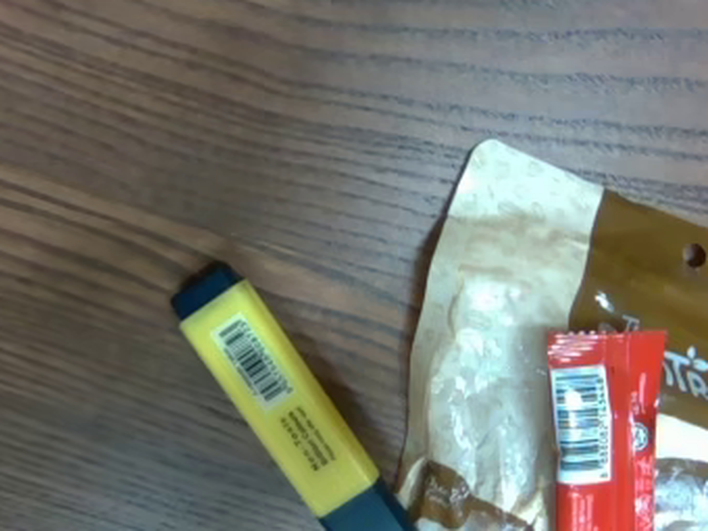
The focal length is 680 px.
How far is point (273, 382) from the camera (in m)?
0.205
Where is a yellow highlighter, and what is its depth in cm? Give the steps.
Location: (236, 336)
Edge pixels: (269, 453), (334, 408)
Apparent span = √((334 - 269)² + (453 - 408)²) = 79 px
True span ≈ 2.4 cm
Depth = focal length × true span / apparent span = 680 × 2.4 / 79 = 20.7 cm
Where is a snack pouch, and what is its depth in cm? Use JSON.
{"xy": [561, 259], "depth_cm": 20.2}
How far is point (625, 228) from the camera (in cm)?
21.1
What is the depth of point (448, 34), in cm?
20.3
